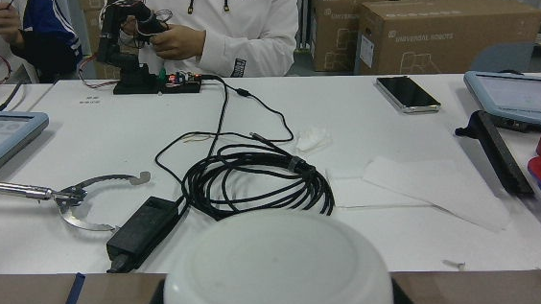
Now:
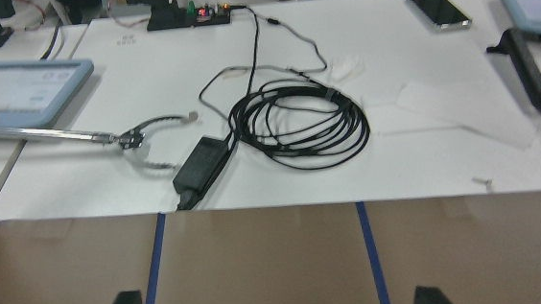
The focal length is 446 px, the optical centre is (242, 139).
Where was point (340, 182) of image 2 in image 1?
hidden
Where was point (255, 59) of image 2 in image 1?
[220, 126]
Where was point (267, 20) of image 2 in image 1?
[236, 90]
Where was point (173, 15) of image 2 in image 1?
[142, 79]
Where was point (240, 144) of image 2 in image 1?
[191, 209]
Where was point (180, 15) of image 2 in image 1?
[150, 80]
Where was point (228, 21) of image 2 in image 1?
[198, 90]
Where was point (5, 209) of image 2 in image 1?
out of view
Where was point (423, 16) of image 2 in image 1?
[392, 98]
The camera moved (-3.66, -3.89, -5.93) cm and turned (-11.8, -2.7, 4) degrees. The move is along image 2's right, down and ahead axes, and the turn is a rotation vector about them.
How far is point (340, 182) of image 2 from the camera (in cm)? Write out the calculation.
Same point in image 1: hidden, so can't triangulate
Depth ≈ 64.8 cm
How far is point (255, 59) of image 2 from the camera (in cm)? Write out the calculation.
Same point in image 1: (220, 126)
Lens distortion: small
With the camera's turn undone = (220, 126) rotated by (11.8, 2.7, -4) degrees = (237, 33)
Disparity in y = 33 - 59 = -26 px
Pixels from centre = 33 - 139 = -106 px
Depth = (focal length × move down - pixels from centre × move ahead) / disparity = (446 × (-3.89) - (-106) × (-5.93)) / (-26) = (-1734.94 - 628.58) / (-26) = -2363.52 / (-26) = 90.9 cm
